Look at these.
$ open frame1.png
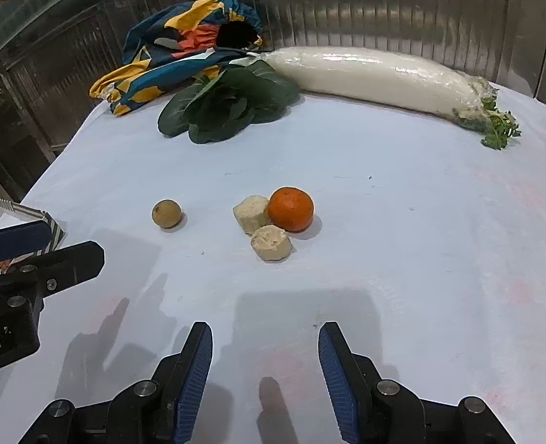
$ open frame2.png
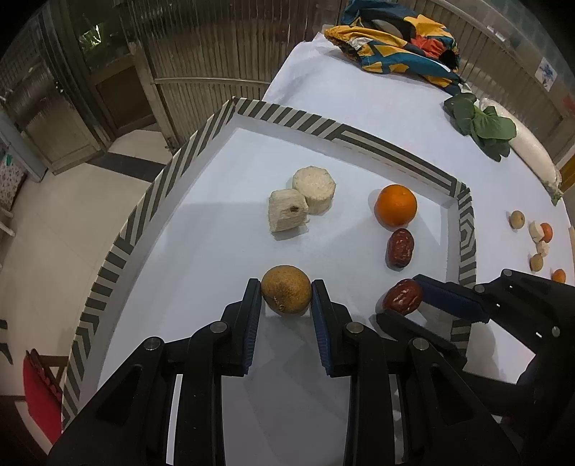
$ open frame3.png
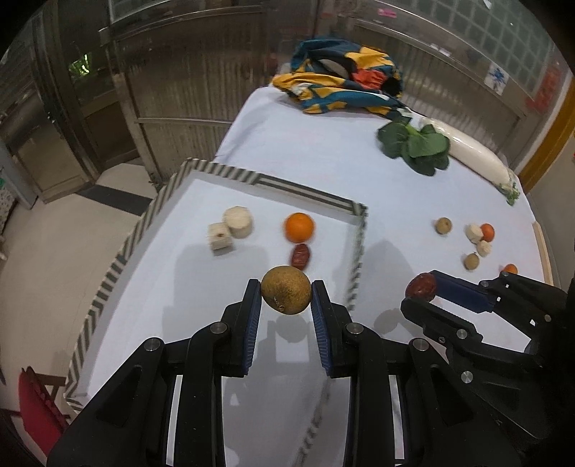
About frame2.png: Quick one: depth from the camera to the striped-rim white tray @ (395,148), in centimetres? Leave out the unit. 15.0
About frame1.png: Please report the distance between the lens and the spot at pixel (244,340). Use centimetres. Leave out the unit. 18.0
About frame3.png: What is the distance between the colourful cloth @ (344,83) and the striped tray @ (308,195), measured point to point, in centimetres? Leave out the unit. 30.6
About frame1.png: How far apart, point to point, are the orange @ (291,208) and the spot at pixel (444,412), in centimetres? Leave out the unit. 16.4
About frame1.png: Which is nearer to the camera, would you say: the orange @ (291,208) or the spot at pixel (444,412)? spot at pixel (444,412)
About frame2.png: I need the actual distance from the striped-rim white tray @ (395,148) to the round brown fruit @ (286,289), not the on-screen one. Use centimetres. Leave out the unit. 13.5
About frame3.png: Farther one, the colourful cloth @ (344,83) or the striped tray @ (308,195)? colourful cloth
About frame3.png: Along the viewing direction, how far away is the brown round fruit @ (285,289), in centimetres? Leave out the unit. 10.8
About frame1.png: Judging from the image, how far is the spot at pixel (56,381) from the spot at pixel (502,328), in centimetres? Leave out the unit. 34.1
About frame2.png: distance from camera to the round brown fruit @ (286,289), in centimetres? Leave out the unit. 10.7
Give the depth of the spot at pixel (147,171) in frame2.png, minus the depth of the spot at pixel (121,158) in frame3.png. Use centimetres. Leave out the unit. -22.7
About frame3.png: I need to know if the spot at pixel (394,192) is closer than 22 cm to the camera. No
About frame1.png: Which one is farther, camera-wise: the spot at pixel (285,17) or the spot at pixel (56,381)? spot at pixel (285,17)
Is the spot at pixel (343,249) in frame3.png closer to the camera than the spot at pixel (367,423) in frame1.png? No
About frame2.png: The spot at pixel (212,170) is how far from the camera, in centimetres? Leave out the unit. 17.1
